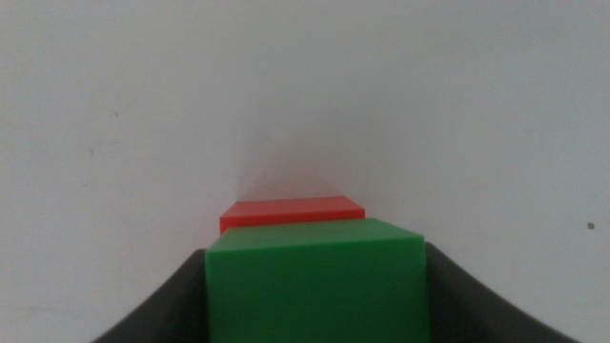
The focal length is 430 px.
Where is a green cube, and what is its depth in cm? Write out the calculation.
Location: (318, 281)
Opposite edges: (207, 281), (424, 281)
Apparent size = 424 - 207 = 217 px
True size ~ 4.9 cm
Depth = focal length * true size / apparent size = 430 * 4.9 / 217 = 9.7 cm
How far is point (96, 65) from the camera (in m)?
0.189
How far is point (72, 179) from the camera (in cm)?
18.9
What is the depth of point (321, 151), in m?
0.204
